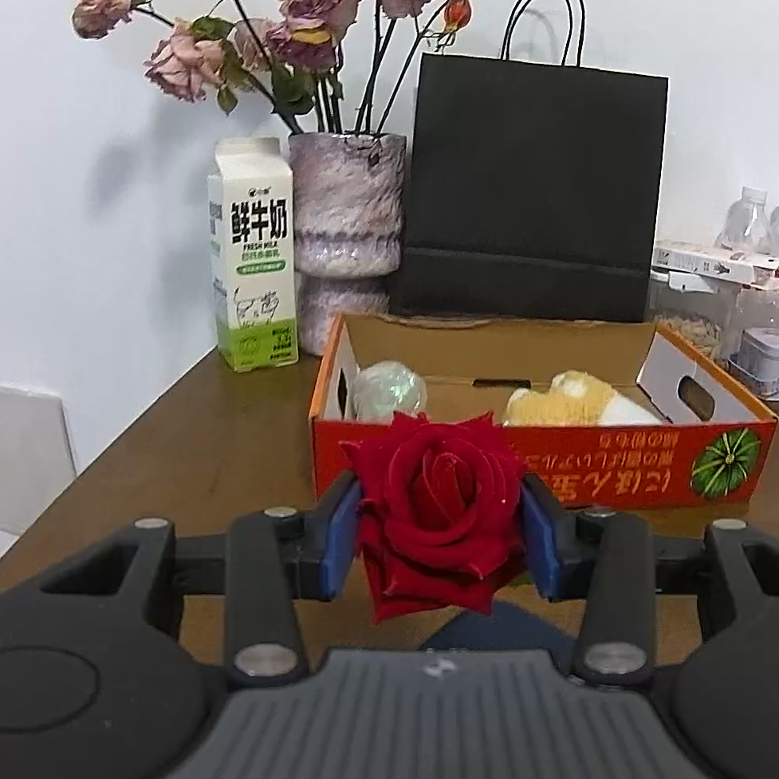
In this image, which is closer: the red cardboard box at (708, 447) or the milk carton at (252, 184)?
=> The red cardboard box.
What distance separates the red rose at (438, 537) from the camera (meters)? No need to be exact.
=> 0.13 meters.
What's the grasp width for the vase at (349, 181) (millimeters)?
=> 110 millimeters.
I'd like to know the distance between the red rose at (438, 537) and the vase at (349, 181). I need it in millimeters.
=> 486 millimeters.
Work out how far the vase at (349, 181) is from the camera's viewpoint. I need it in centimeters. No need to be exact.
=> 56 centimeters.
